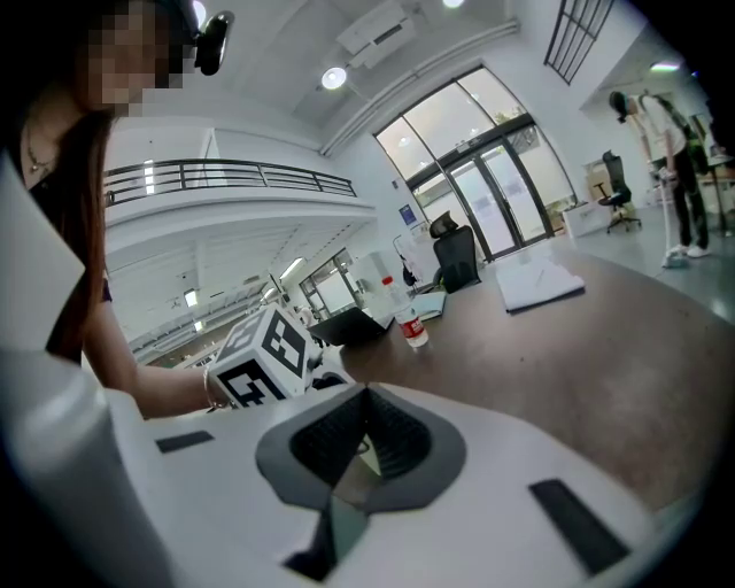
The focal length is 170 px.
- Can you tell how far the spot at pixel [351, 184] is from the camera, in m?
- 4.09 metres.
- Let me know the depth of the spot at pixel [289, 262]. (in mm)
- 4318 millimetres.
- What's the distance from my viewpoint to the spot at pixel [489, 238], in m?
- 3.29 metres.
